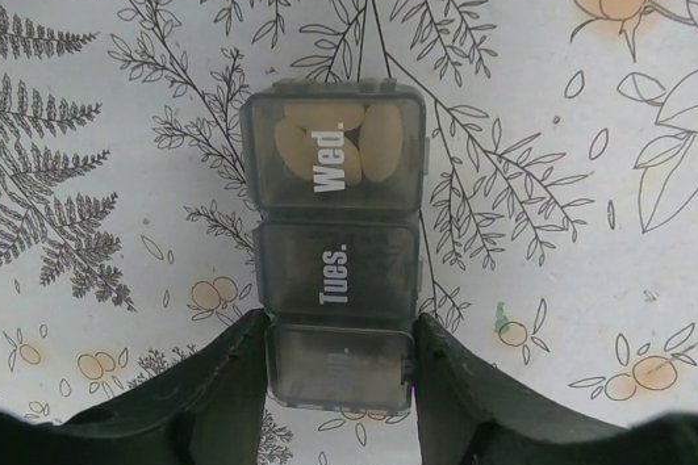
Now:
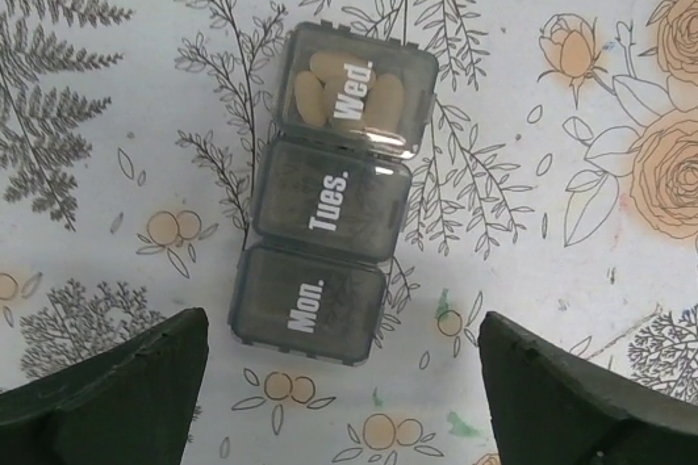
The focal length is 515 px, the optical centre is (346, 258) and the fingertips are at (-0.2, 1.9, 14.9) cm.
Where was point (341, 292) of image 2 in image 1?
[368, 355]
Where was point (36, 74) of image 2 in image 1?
[49, 187]
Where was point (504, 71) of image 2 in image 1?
[520, 42]
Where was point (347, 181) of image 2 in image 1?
[347, 253]
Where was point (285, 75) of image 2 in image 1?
[252, 155]
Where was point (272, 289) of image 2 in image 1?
[301, 361]
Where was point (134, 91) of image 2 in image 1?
[132, 180]
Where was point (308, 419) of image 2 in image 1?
[389, 431]
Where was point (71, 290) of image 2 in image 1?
[154, 357]
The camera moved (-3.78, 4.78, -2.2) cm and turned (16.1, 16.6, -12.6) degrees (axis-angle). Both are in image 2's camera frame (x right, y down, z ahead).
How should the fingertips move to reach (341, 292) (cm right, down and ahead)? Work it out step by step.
Match in image 1: (368, 355)
Lens distortion: small
Corrected for the turn = (368, 355) rotated by (-16.1, -16.6, 12.6) degrees = (168, 510)
Disparity in y = 510 - 292 = 218 px
Pixels from centre = 510 - 258 = 252 px
Depth = (focal length * move down - pixels from centre * move ahead) / disparity = (515 * 4.78 - 252 * (-2.2)) / 218 = (2461.7 - (-554.4)) / 218 = 3016.1 / 218 = 13.8 cm
Right of the camera = (x - centre x) * depth / focal length = (341 - 346) * 13.8 / 515 = -0.1 cm
Down from the camera = (y - centre y) * depth / focal length = (292 - 258) * 13.8 / 515 = 0.9 cm
Offset = (right, down, depth) - fingertips = (-0.1, 0.9, 13.8) - (-0.2, 1.9, 14.9) = (0.1, -1.0, -1.1) cm
Between the fingers? maybe
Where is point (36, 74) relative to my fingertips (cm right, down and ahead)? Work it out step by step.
Match in image 1: (49, 187)
Lens distortion: small
Corrected for the turn = (49, 187) rotated by (-16.1, -16.6, 12.6) degrees = (-174, 236)
Disparity in x = -174 - 36 = -210 px
Pixels from centre = -174 - 346 = -520 px
Depth = (focal length * move right - pixels from centre * move ahead) / disparity = (515 * (-3.78) - (-520) * (-2.2)) / (-210) = (-1946.7 - 1144) / (-210) = -3090.7 / (-210) = 14.7 cm
Right of the camera ≈ -9.0 cm
Down from the camera ≈ -5.3 cm
Offset = (right, down, depth) - fingertips = (-9.0, -5.3, 14.7) - (-0.2, 1.9, 14.9) = (-8.8, -7.2, -0.2) cm
Between the fingers? no
